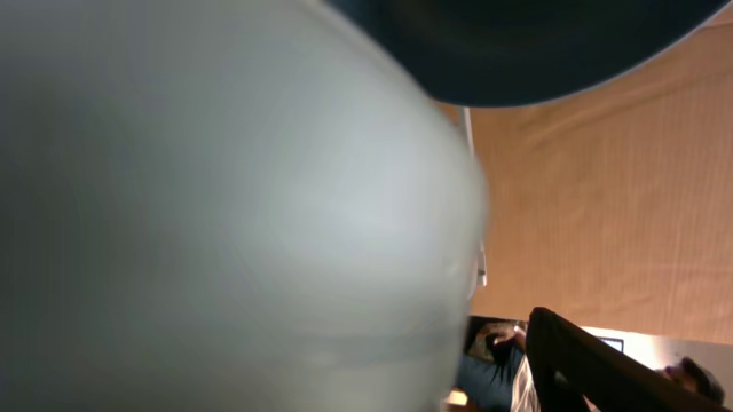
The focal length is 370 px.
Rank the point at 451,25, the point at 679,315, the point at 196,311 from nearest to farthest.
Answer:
1. the point at 196,311
2. the point at 451,25
3. the point at 679,315

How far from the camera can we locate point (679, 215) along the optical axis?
43.9 cm

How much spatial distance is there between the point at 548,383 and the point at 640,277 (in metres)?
0.536

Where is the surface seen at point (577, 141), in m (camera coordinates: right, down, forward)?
(0.259, -0.076, 0.446)

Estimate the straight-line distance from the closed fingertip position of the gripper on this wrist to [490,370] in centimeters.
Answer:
171.2

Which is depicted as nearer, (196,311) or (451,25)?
(196,311)

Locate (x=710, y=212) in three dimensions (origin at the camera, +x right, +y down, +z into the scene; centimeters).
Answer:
(40.0, 1.0, 42.3)

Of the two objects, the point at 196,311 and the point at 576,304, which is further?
the point at 576,304

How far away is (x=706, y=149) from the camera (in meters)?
0.397

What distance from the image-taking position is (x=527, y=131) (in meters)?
0.464

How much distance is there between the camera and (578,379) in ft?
0.221

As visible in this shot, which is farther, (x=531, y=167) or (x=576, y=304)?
(x=576, y=304)

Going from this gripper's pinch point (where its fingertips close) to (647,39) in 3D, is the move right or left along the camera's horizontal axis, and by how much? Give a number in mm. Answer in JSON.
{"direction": "right", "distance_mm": 104}

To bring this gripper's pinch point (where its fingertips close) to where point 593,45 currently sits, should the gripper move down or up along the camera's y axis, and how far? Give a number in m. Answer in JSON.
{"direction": "up", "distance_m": 0.102}

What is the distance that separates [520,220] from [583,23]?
0.398 m

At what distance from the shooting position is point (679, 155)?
40.9 cm

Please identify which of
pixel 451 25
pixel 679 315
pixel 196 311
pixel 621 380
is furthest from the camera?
pixel 679 315

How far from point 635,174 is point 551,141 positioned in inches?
3.99

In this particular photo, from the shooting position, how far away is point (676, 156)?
41.1 cm

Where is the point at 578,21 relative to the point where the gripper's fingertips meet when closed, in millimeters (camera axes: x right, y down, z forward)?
(97, -117, 70)

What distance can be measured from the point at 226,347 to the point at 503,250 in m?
0.508

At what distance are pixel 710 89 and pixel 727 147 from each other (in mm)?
66

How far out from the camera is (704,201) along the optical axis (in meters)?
0.421

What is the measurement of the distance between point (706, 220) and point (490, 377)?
4.310ft

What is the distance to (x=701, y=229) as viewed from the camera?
0.435m

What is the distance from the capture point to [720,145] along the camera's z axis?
0.391 metres

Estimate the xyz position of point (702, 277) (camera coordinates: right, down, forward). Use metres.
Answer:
(0.425, 0.092, 0.460)
